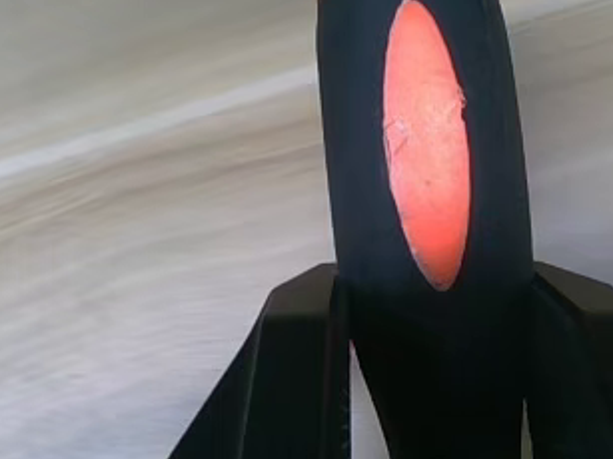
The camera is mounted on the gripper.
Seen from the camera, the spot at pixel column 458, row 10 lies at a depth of 3 inches.
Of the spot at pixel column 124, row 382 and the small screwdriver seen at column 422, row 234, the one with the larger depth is the spot at pixel column 124, row 382.
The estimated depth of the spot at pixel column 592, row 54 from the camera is 6 inches.
